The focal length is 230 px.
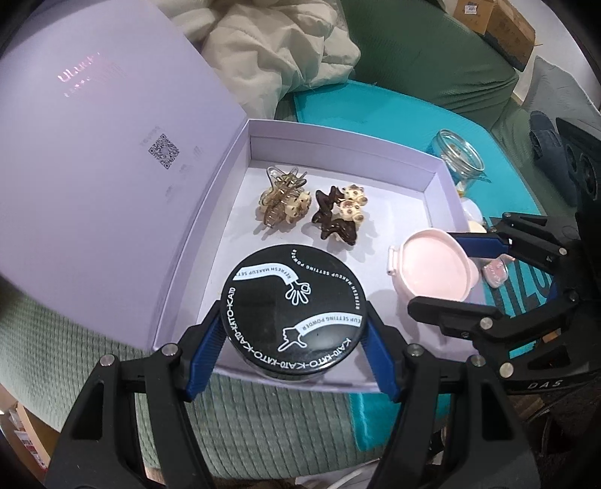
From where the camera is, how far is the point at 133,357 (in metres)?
0.134

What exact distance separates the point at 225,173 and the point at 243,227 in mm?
52

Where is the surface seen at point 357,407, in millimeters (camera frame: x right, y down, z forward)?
(48, 124, 136)

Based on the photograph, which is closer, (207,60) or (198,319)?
(198,319)

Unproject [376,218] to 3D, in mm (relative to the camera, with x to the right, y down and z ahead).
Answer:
(84, -23, 223)

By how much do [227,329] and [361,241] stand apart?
155 millimetres

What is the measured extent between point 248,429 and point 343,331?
0.117 m

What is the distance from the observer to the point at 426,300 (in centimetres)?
10.7

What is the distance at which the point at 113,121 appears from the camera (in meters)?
0.086

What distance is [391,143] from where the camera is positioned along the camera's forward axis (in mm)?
207

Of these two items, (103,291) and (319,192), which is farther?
(319,192)

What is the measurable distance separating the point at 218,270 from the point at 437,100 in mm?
764

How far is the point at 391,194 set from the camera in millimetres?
241

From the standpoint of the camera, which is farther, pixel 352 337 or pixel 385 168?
pixel 385 168

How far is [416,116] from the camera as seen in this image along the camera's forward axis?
40.1 centimetres

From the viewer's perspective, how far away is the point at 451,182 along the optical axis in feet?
0.620

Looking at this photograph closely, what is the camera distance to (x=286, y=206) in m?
0.191

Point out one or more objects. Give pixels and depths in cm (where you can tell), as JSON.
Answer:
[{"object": "open lilac box", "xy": [338, 149], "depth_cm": 22.4}, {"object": "glass jar", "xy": [460, 158]}, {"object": "box lid", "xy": [94, 151]}, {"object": "black KATO powder jar", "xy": [295, 309], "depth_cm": 9.0}, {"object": "pink round case", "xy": [432, 269], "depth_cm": 12.8}]
